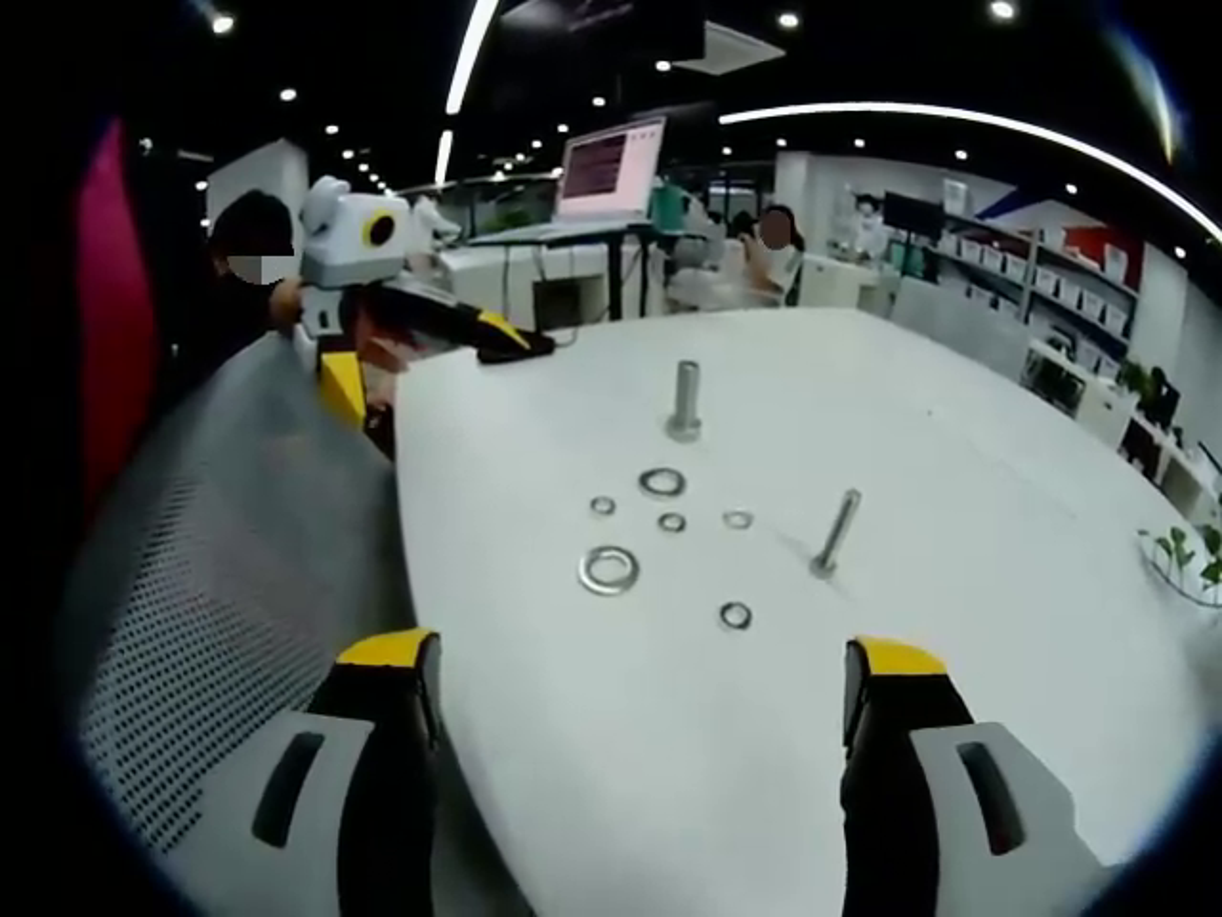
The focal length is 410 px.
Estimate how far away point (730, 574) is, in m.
0.228
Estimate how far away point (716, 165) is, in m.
4.384
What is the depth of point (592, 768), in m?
0.135
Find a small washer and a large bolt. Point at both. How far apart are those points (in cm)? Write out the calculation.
Small washer: pixel (659, 482), depth ≈ 30.1 cm
Large bolt: pixel (680, 425), depth ≈ 34.7 cm
Gap across the image ≈ 5.3 cm
Depth gap = 34.7 - 30.1 = 4.6 cm
Straight-line distance = √(gap across the image² + depth gap²) = √(5.3² + 4.6²) = 7.0 cm
